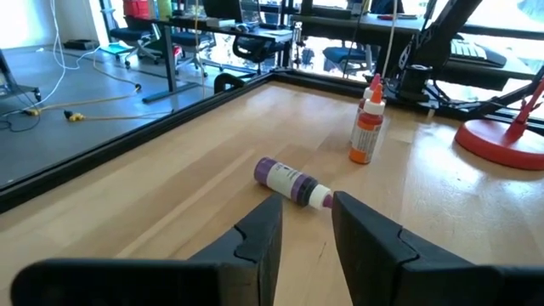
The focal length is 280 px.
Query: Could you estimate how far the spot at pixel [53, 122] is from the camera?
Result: Roughly 2.26 metres.
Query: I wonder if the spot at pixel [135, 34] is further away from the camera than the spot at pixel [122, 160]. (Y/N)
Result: Y.
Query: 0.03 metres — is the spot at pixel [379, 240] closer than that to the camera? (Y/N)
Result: N.
